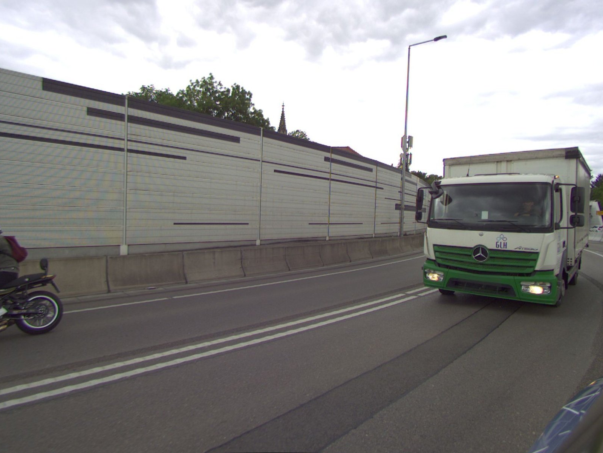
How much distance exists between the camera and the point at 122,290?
8.67 metres

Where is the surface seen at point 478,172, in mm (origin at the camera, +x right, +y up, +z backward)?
(4088, 1198, -8992)

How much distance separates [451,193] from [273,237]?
7.33 metres

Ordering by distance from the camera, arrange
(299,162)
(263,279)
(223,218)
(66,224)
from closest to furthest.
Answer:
1. (66,224)
2. (263,279)
3. (223,218)
4. (299,162)

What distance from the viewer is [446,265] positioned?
25.4 feet

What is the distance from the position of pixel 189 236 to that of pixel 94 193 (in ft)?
10.1

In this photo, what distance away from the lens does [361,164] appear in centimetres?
1975

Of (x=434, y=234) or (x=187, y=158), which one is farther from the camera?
(x=187, y=158)

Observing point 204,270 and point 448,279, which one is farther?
point 204,270

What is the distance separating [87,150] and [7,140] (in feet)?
5.59

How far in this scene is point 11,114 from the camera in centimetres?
822

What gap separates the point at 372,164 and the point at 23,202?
1642 cm

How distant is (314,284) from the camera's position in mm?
9921

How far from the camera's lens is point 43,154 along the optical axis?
8.71 metres

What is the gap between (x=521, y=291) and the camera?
6.89 metres

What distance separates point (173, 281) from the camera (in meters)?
9.67

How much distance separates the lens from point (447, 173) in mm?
9275

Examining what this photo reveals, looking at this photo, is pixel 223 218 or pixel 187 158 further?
pixel 223 218

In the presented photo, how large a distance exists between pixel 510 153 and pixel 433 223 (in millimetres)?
2361

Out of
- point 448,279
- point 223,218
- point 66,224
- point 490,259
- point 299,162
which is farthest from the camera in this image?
point 299,162

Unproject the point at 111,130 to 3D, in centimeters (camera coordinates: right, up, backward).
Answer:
(-516, 249, -979)

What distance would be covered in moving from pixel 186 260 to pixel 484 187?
7.57 metres

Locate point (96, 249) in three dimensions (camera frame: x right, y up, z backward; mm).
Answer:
(-5503, -598, -9679)
